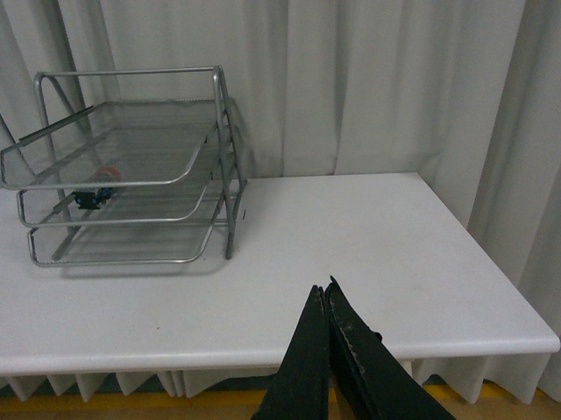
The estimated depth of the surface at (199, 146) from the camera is 17.8 in.
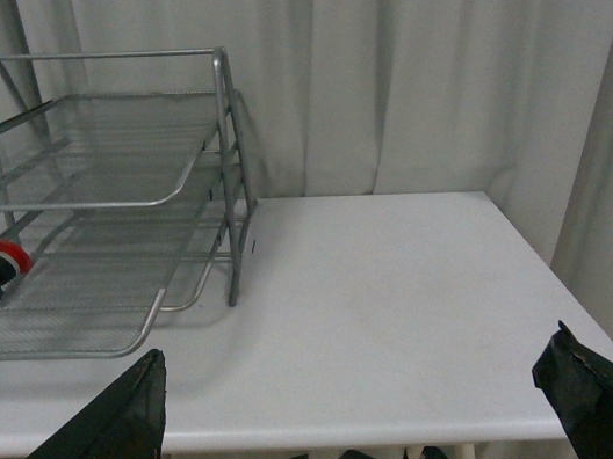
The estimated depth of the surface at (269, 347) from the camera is 19.1 in.
